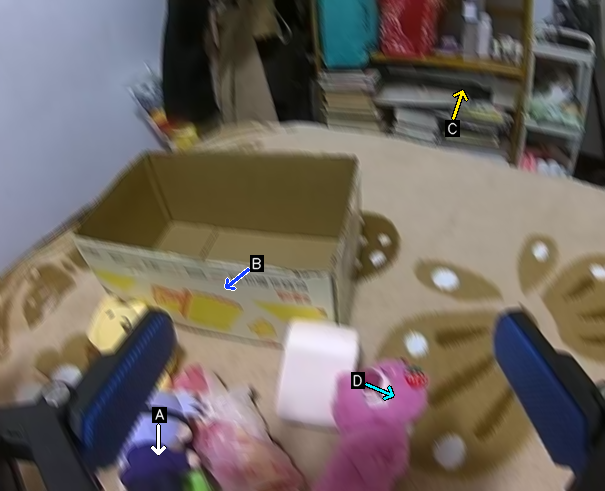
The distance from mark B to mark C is 111.0 centimeters.
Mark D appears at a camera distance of 23.3 centimeters.
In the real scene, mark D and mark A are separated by 16.0 centimeters, point to point.
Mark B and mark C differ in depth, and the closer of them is mark B.
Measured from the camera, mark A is 21.1 centimeters away.
